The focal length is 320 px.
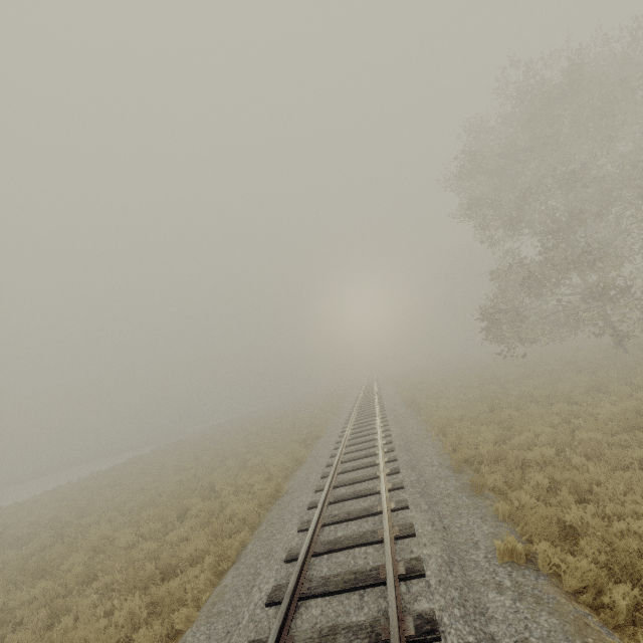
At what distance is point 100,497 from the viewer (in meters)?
17.5

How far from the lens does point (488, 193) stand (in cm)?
1989

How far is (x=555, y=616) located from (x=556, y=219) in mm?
16071

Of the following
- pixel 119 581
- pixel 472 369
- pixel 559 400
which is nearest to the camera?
pixel 119 581

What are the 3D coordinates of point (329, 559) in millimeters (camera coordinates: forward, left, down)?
(5773, -135, 4267)

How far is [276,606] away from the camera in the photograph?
16.1ft

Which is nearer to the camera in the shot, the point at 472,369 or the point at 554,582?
the point at 554,582

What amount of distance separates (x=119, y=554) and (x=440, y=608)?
907cm

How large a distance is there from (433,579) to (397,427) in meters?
10.3

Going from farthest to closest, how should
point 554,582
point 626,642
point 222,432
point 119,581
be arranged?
point 222,432 → point 119,581 → point 554,582 → point 626,642

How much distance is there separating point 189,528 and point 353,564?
694 centimetres

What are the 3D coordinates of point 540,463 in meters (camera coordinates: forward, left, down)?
(7.95, -5.40, 3.52)

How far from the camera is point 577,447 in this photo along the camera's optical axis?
866cm

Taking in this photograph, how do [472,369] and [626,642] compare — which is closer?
[626,642]

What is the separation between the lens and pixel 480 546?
17.2ft

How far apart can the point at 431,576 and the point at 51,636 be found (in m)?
7.09

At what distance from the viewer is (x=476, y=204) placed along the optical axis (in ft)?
59.0

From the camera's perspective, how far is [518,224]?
18.4m

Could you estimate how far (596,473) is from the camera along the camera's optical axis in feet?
21.9

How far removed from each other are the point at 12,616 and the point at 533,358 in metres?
31.3

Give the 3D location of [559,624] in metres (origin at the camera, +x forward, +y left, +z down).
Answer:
(3.62, -2.68, 3.41)

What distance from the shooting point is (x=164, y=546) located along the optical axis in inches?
365
